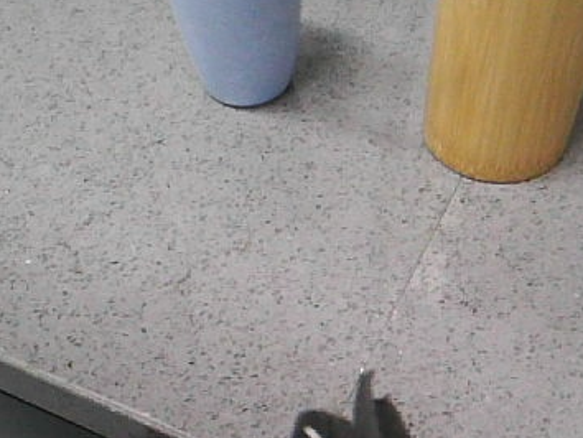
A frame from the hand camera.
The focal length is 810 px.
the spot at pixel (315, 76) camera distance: 501mm
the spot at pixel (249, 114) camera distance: 479mm
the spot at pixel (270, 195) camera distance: 436mm
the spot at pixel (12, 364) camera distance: 374mm
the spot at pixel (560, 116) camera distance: 407mm
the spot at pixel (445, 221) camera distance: 417mm
